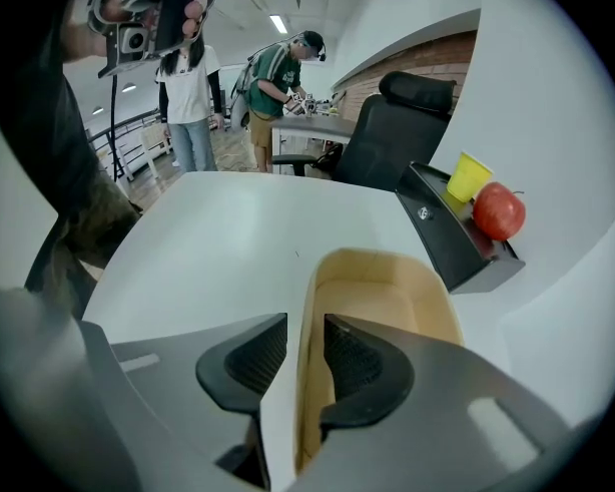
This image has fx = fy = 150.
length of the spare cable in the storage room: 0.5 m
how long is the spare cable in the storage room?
0.5 m
How far back from the lens is the container at column 384, row 299?
14.6 cm
Is the surface at column 383, row 171 more than 30 cm from where the picture was taken? Write 1 for yes and 0 for no.
1
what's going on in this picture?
a gripper is held over a beige tray on a white table, with a black office chair and people standing in the room behind it.
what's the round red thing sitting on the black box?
an apple
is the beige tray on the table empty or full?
empty
